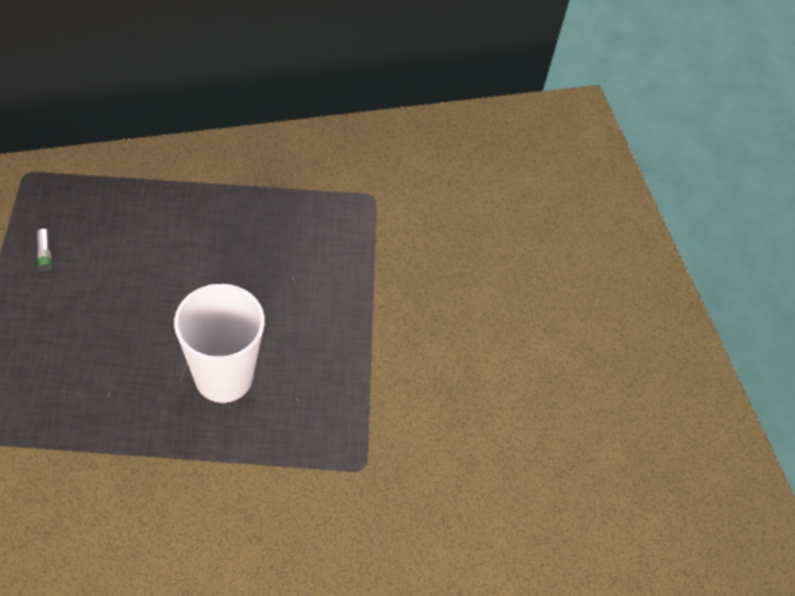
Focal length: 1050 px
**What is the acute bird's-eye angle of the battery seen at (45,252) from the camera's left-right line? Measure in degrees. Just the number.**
76

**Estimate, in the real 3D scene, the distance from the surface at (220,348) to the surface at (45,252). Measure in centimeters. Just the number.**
23

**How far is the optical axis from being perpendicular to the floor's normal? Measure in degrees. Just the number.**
56

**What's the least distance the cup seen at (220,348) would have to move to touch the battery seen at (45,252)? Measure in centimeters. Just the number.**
21

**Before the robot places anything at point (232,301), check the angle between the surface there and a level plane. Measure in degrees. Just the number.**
83

